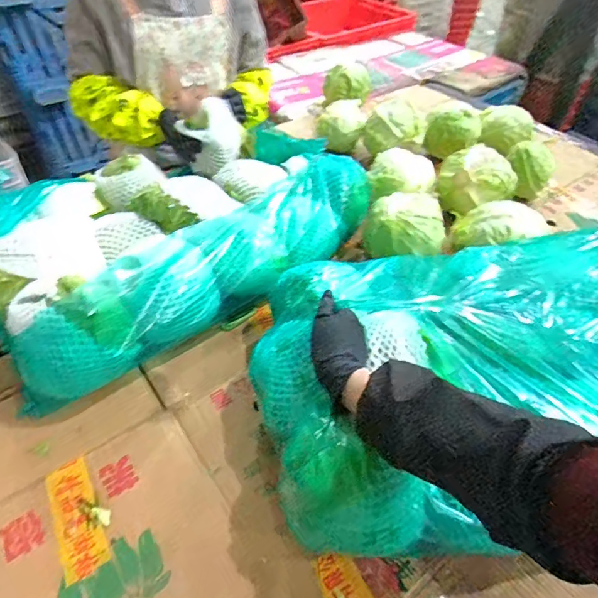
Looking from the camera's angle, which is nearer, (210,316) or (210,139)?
(210,316)

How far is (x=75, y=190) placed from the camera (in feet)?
2.730

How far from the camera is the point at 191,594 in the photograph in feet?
1.658

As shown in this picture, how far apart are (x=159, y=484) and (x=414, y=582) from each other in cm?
33.1

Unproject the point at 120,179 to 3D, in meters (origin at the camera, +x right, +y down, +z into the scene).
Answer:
(-0.337, -0.227, 0.855)

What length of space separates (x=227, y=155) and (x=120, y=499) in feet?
2.141

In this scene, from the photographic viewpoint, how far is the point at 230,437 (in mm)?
629

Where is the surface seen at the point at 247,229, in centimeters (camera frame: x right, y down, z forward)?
(-8.6, -11.5, 74.5)

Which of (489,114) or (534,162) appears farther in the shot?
(489,114)

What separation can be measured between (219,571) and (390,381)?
313 mm

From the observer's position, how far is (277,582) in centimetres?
51.9

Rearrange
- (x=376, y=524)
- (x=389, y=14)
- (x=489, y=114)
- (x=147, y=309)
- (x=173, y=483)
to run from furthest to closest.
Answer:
1. (x=389, y=14)
2. (x=489, y=114)
3. (x=147, y=309)
4. (x=173, y=483)
5. (x=376, y=524)

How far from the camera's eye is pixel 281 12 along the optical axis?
1742mm

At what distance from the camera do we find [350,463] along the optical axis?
455 mm

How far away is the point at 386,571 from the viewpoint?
52.8 centimetres

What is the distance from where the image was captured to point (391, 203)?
83.8 cm

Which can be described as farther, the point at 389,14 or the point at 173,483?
the point at 389,14

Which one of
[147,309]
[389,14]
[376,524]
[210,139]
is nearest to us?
[376,524]

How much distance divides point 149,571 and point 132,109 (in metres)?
0.872

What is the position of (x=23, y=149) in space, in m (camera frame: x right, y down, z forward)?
(-1.398, -0.757, 2.288)

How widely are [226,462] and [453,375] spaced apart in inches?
12.50

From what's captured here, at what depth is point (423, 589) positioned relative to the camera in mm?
516

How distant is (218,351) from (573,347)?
499 millimetres
